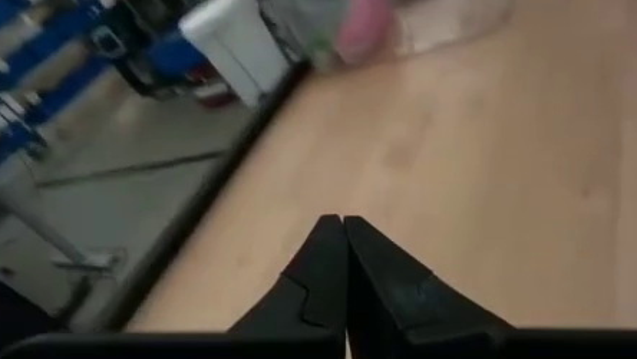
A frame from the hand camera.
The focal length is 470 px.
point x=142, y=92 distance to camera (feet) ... 12.7
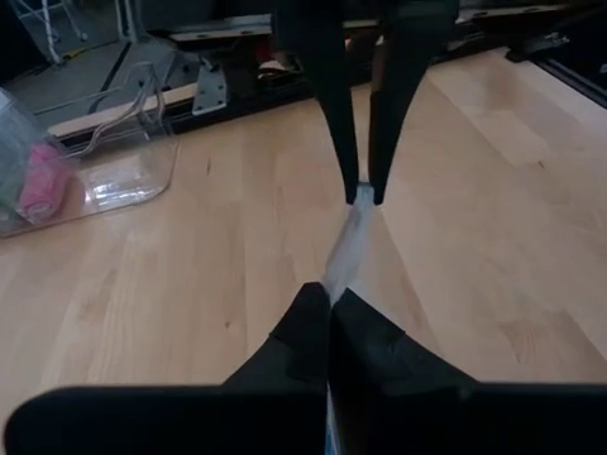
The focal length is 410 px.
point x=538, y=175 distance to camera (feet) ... 1.2
